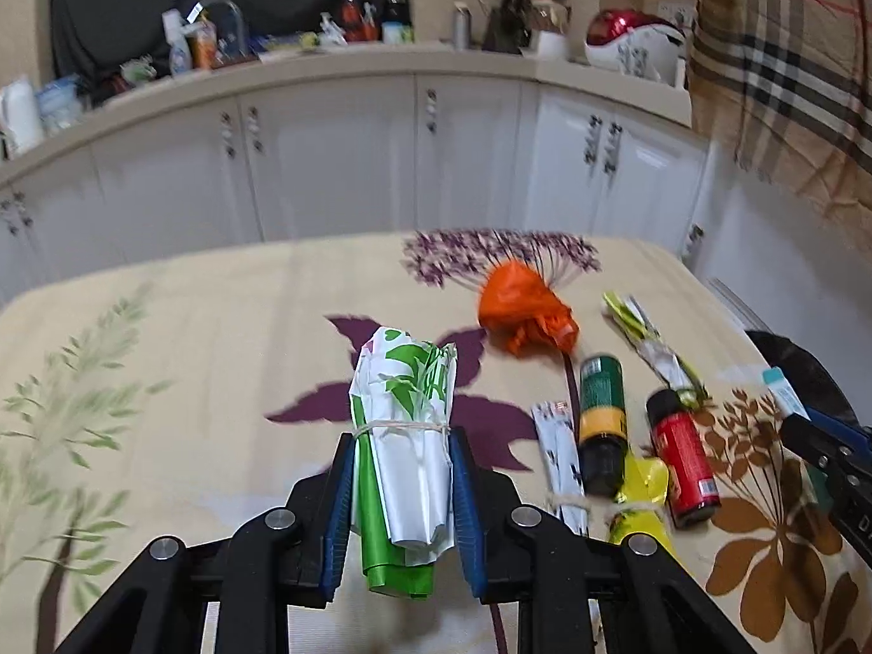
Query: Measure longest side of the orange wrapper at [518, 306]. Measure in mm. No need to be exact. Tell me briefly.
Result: 59 mm, roughly.
